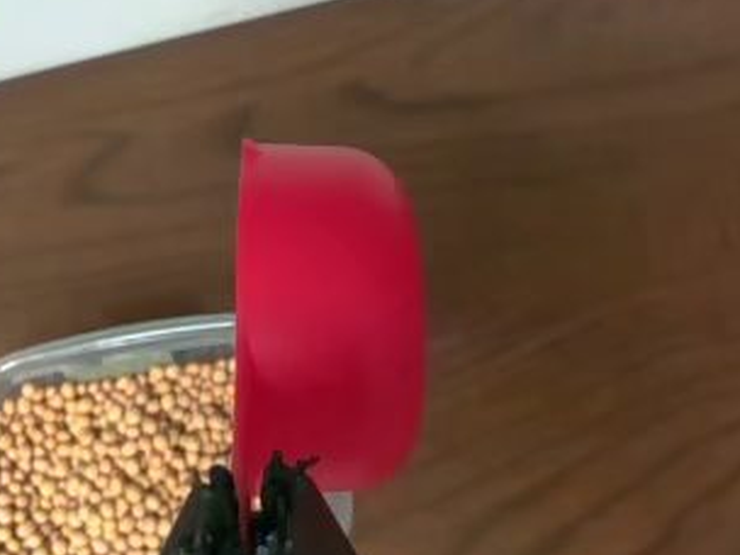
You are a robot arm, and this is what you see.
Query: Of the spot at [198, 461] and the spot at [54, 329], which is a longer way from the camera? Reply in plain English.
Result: Comparing how far the spot at [198, 461] and the spot at [54, 329] are from the camera, the farther is the spot at [54, 329].
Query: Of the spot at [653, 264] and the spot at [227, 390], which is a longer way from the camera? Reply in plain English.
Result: Comparing how far the spot at [653, 264] and the spot at [227, 390] are from the camera, the farther is the spot at [653, 264].
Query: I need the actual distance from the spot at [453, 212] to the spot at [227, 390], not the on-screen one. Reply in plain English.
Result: The Euclidean distance from the spot at [453, 212] to the spot at [227, 390] measures 16.4 cm.
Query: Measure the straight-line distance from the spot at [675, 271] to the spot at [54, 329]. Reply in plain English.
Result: As the crow flies, the spot at [675, 271] to the spot at [54, 329] is 31.3 cm.
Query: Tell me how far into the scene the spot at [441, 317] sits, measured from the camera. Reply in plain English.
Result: The spot at [441, 317] lies at roughly 40.3 cm from the camera.
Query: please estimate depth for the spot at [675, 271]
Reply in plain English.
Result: Relative to the camera, the spot at [675, 271] sits at a depth of 41.6 cm.
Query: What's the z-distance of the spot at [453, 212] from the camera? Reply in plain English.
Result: The distance between the camera and the spot at [453, 212] comes out to 42.9 cm.
